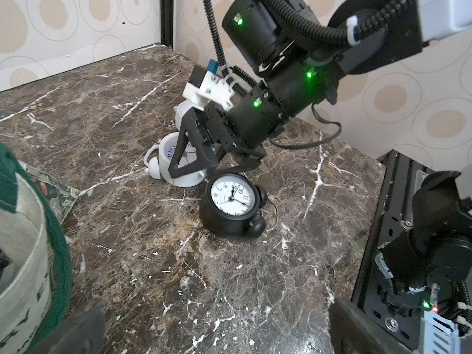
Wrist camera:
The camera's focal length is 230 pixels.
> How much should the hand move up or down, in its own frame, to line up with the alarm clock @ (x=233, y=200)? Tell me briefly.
Go 7.7 cm down.
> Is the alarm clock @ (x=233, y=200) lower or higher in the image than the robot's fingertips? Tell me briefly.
The alarm clock @ (x=233, y=200) is higher in the image.
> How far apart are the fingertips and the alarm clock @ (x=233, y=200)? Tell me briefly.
Estimated at 22.5 cm.
